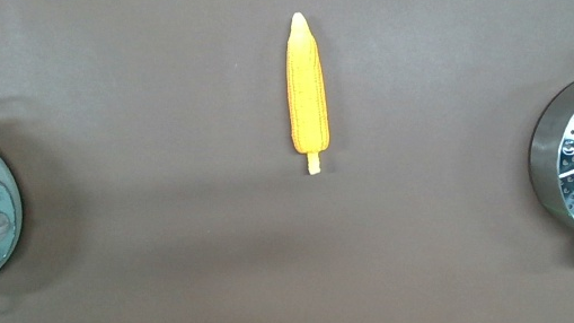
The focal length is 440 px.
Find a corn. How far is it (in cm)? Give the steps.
Position in the image: (305, 80)
Edge pixels: (298, 12), (314, 173)
Span in the image = √((314 − 298)² + (173 − 12)²) = 162 px
True span ≈ 21.1 cm
Distance from the camera = focal length × true span ÷ span in the image = 440 × 21.1 ÷ 162 = 57.3 cm
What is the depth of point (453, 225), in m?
0.63
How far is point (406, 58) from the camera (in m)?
0.59
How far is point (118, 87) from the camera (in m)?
0.61
